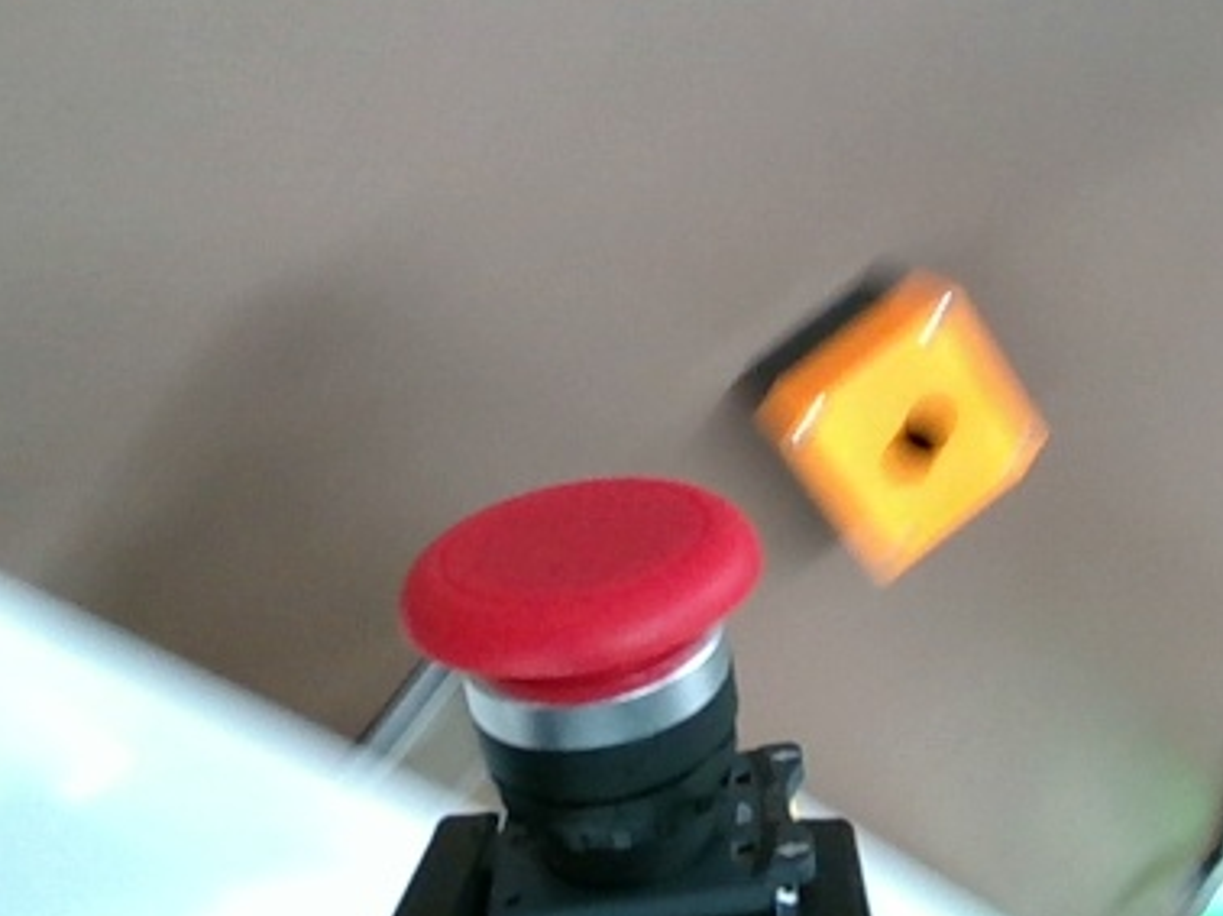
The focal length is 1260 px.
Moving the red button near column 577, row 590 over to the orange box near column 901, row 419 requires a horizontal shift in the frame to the right.
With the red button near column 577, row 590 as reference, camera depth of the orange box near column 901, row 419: farther.
